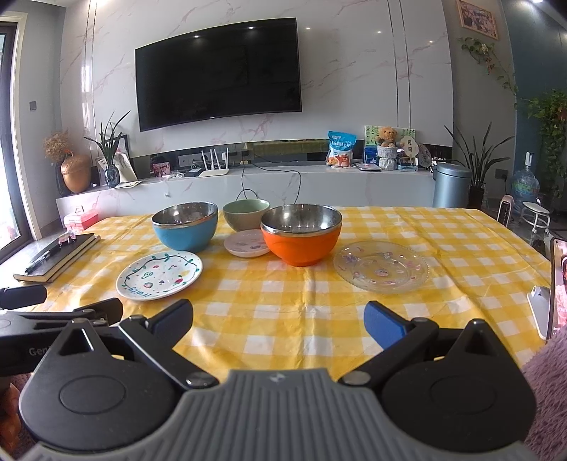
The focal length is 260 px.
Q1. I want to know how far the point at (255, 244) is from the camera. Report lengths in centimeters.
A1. 50.0

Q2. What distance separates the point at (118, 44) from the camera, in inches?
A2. 58.5

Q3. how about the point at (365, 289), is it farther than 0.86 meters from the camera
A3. no

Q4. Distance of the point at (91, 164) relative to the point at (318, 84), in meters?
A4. 2.069

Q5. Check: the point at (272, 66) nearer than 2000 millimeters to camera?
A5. yes

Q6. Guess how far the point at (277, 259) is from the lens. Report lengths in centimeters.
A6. 44.9

